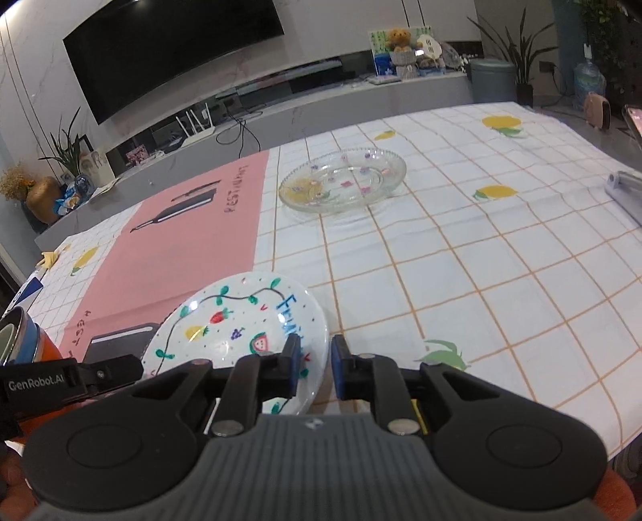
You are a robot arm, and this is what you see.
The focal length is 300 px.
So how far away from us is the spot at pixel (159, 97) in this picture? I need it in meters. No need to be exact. about 1.33 m
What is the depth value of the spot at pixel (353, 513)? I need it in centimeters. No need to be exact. about 4 cm
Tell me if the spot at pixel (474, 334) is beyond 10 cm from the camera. yes
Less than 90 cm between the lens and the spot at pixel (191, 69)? no
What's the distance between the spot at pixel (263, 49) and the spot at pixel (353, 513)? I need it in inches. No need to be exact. about 68 in
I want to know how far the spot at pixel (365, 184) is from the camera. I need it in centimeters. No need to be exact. about 34 cm
